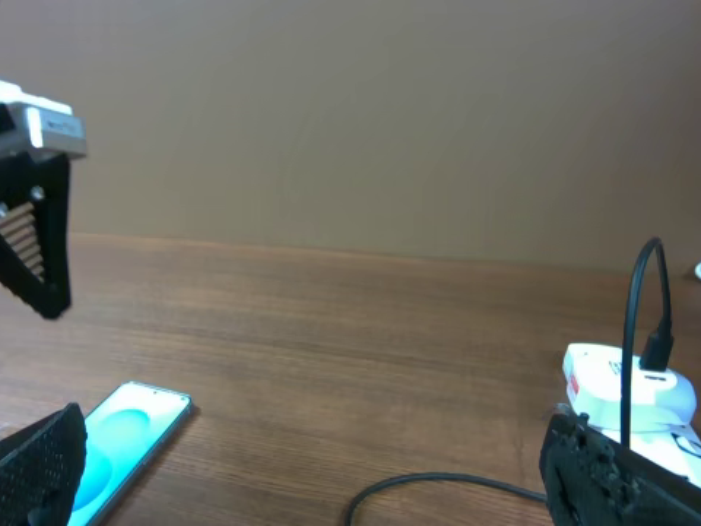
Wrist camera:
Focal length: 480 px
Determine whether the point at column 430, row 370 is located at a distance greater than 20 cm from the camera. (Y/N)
Y

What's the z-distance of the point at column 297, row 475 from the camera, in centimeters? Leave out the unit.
31.2

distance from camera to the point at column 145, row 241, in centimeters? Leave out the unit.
67.2

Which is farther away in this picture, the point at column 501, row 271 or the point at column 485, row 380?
point at column 501, row 271

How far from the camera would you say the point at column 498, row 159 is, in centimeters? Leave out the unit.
58.0

